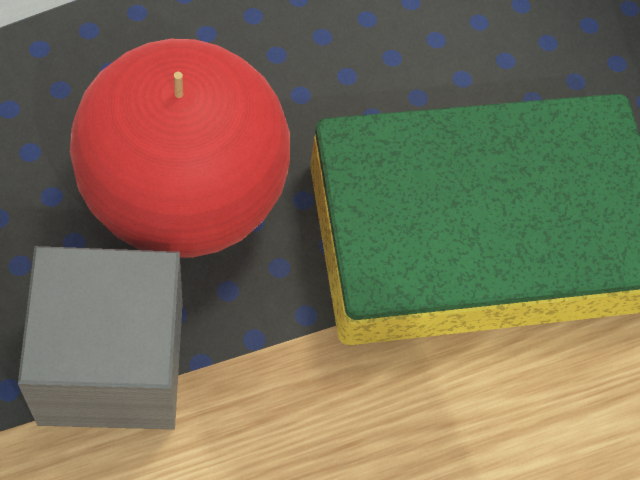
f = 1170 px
Which is more close to camera, pixel (162, 318) or pixel (609, 162)?
[A] pixel (609, 162) [B] pixel (162, 318)
B
What's the z-distance of pixel (87, 364) from the camera?
[A] 15.8 cm [B] 3.6 cm [C] 7.6 cm [D] 32.9 cm
D
For this image, determine the depth of the sponge seen at (479, 216).
[A] 53.5 cm [B] 76.2 cm [C] 37.5 cm [D] 108.7 cm
C
